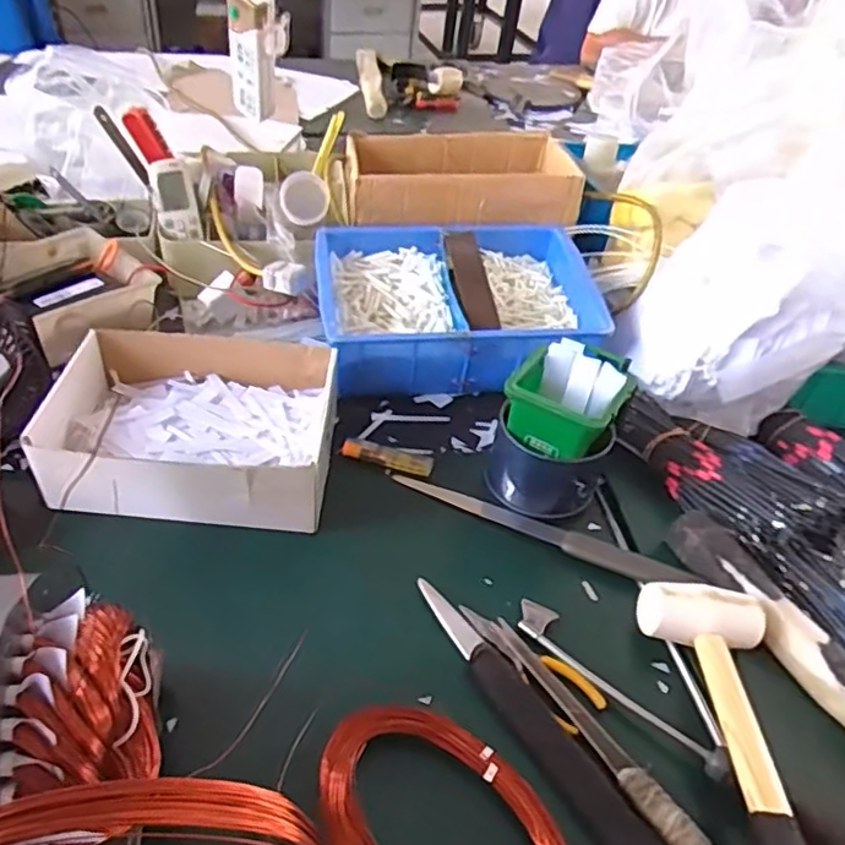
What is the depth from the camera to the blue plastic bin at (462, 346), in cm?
77.0
